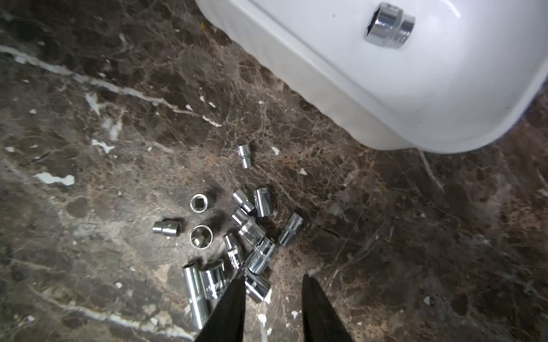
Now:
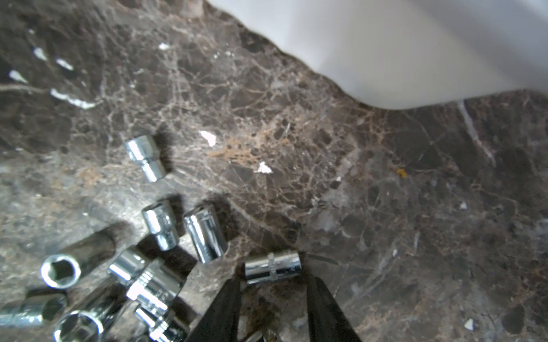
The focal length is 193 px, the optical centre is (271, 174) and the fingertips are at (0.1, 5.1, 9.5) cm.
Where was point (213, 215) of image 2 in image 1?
[269, 192]
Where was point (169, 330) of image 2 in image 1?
[237, 255]
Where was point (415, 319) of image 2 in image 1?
[388, 288]
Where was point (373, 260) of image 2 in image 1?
[362, 239]
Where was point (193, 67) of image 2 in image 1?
[273, 114]
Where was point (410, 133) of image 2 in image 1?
[389, 165]
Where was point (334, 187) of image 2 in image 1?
[342, 189]
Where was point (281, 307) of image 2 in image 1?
[302, 259]
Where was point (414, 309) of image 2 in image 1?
[388, 280]
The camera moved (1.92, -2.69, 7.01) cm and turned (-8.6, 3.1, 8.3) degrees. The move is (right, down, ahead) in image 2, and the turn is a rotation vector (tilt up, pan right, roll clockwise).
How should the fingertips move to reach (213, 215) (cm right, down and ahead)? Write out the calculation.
Same point in image 1: (269, 192)
Lens distortion: small
Without the rotation = (269, 192) rotated by (8.6, -3.1, -8.3) degrees = (259, 164)
Shift in y = 164 - 215 = -51 px
Pixels from centre = 164 - 174 = -10 px
Depth = (focal length * move down - pixels from centre * move ahead) / shift = (193 * (-2.69) - (-10) * 7.01) / (-51) = (-519.17 - (-70.1)) / (-51) = -449.07 / (-51) = 8.8 cm
Right of the camera = (x - centre x) * depth / focal length = (213 - 271) * 8.8 / 193 = -2.6 cm
Down from the camera = (y - centre y) * depth / focal length = (215 - 174) * 8.8 / 193 = 1.9 cm
Offset = (right, down, depth) - fingertips = (-2.6, 1.9, 8.8) - (0.1, 5.1, 9.5) = (-2.7, -3.2, -0.7) cm
Would the fingertips close on that exact spot? no
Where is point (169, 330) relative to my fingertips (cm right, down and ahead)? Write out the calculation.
Same point in image 1: (237, 255)
Lens distortion: small
Without the rotation = (237, 255) rotated by (8.6, -3.1, -8.3) degrees = (238, 228)
Shift in y = 228 - 330 = -102 px
Pixels from centre = 228 - 174 = 54 px
Depth = (focal length * move down - pixels from centre * move ahead) / shift = (193 * (-2.69) - 54 * 7.01) / (-102) = (-519.17 - 378.54) / (-102) = -897.71 / (-102) = 8.8 cm
Right of the camera: about -4.7 cm
Down from the camera: about 6.7 cm
Offset = (right, down, depth) - fingertips = (-4.7, 6.7, 8.8) - (0.1, 5.1, 9.5) = (-4.8, 1.6, -0.7) cm
Would the fingertips close on that exact spot? maybe
